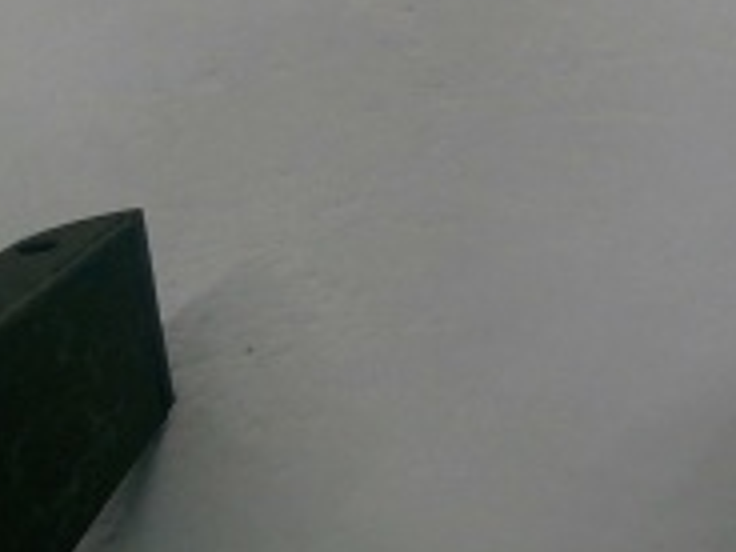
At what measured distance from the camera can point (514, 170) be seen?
0.358 feet

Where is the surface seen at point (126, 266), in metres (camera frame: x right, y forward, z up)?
(-0.022, 0.086, 0.001)

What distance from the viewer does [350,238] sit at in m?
0.108

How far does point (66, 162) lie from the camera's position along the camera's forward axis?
0.117 metres

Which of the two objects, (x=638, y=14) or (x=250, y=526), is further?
(x=638, y=14)

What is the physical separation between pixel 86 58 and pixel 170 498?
0.202ft

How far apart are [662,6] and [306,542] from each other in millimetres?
85

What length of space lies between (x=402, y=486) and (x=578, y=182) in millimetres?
43

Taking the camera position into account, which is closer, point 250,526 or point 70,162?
point 250,526

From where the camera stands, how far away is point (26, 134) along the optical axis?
120 mm

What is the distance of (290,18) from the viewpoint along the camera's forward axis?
0.123 metres

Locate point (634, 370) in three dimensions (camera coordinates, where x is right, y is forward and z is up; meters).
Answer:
(0.031, 0.096, -0.011)

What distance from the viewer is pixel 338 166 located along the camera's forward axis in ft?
0.369

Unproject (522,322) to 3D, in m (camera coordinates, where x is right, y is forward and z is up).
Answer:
(0.018, 0.101, -0.005)

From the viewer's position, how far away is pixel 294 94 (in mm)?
118

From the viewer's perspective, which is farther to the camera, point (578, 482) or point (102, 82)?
point (102, 82)

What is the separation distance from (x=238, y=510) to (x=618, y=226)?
55mm

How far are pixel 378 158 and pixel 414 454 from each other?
3.8cm

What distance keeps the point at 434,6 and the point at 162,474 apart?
7.0 centimetres

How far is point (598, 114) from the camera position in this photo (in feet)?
0.365

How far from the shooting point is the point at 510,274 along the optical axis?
0.103 meters
